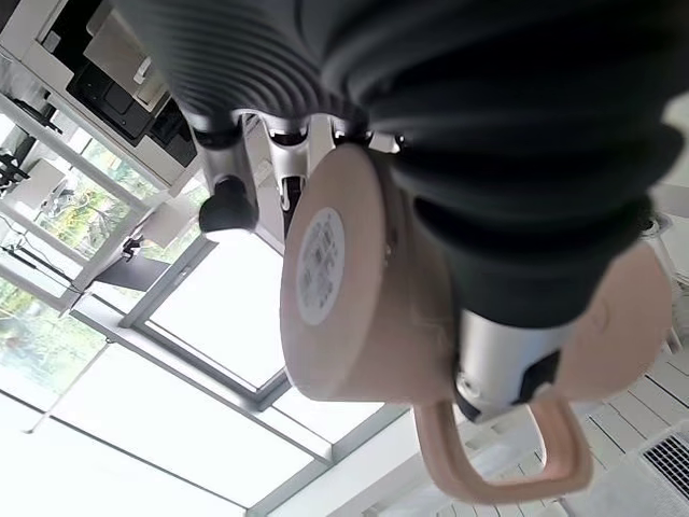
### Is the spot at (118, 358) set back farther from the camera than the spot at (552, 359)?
Yes

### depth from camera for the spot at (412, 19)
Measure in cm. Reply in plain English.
Roughly 3.9 centimetres from the viewpoint.

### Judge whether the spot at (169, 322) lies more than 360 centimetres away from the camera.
No

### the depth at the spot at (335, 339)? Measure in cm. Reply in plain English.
8.7 centimetres or so.

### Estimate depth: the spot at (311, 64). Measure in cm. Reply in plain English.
Maybe 6.4 centimetres.

